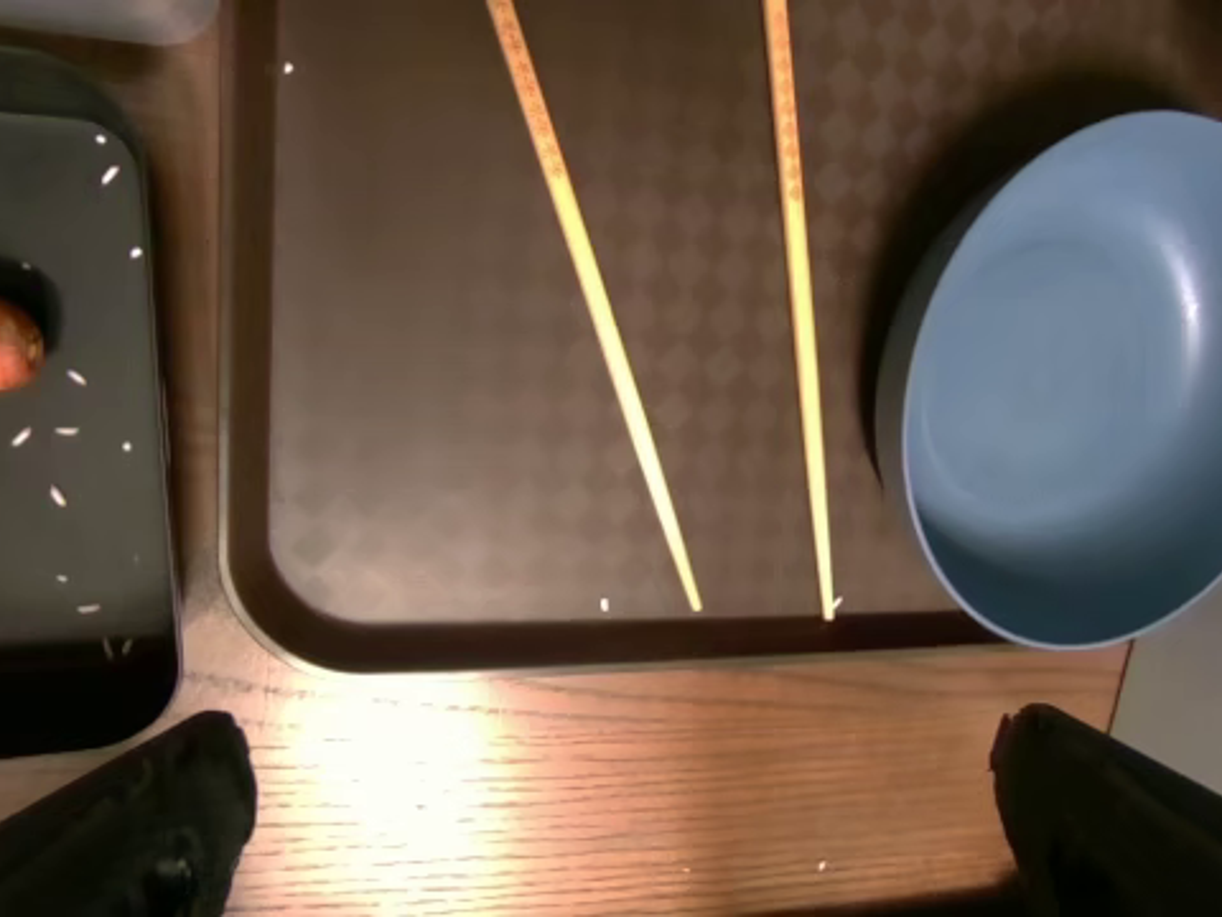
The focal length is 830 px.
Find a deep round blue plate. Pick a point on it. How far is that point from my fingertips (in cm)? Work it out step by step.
Where the fingertips would meet: pixel (609, 752), depth ≈ 9.5 cm
Deep round blue plate: pixel (1116, 357), depth ≈ 35.7 cm
Forward = object depth - fingertip depth = 35.7 - 9.5 = 26.2 cm
Right of the fingertips ≈ 21.8 cm
Down from the fingertips ≈ -7.8 cm
Straight-line distance = √(forward² + right² + down²) = √(26.2² + 21.8² + (-7.8)²) = 35.0 cm
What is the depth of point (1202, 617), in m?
0.377
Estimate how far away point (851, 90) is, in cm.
29.6
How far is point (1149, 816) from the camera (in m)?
0.069
